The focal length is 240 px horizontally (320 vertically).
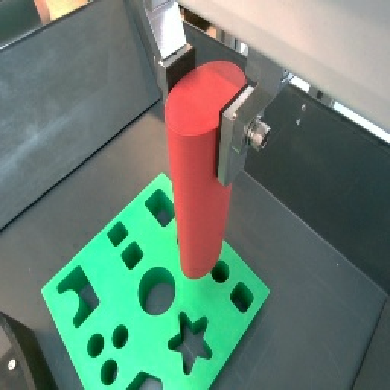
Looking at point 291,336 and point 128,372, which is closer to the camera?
point 128,372

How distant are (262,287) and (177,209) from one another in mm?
216

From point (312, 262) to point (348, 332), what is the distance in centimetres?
8.7

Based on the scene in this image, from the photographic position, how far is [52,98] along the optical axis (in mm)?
470

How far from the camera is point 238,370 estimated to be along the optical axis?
0.328 meters

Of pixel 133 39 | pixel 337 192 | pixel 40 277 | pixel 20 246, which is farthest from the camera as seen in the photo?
pixel 133 39

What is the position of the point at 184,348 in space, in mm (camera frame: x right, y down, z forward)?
(-8, 165, 339)

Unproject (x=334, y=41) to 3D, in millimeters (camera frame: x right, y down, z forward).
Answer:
(38, -31, 63)

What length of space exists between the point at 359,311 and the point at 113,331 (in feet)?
1.188

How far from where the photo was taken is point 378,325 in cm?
34.3

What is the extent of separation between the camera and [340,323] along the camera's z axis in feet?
1.151

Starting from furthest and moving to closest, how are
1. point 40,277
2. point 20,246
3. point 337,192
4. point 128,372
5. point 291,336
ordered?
point 20,246 → point 40,277 → point 337,192 → point 291,336 → point 128,372

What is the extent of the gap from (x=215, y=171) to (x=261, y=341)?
11.22 inches

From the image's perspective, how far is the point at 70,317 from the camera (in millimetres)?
319

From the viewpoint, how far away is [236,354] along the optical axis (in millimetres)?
338

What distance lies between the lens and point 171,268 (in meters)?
0.346

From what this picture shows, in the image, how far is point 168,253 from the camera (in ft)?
1.170

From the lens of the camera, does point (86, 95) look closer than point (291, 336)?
No

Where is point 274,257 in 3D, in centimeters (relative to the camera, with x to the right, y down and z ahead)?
(14.2, 8.0, 40.1)

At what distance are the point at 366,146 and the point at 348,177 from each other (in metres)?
0.042

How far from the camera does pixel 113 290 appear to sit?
33.3 cm

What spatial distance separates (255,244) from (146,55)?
41.6cm

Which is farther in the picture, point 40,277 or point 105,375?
point 40,277
